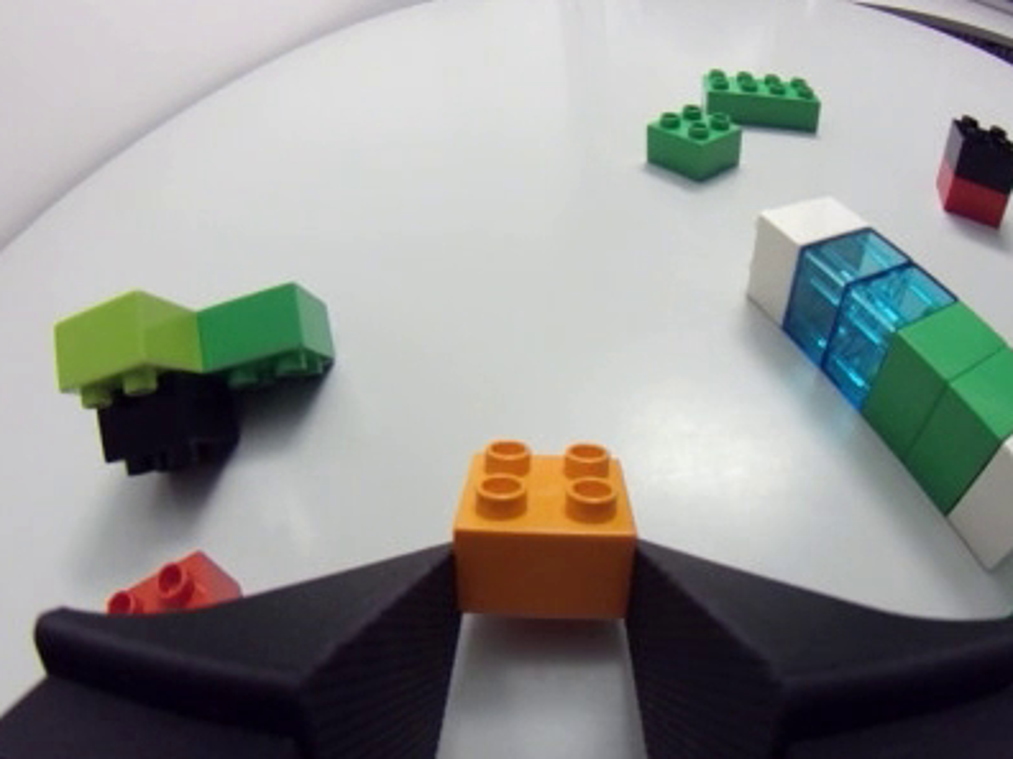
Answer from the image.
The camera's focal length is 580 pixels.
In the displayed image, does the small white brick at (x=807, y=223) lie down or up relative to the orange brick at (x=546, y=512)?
Up
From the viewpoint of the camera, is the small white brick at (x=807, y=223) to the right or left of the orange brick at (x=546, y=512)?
Right
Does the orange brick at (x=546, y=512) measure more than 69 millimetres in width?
No
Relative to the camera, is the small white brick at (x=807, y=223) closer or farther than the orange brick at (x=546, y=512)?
Farther
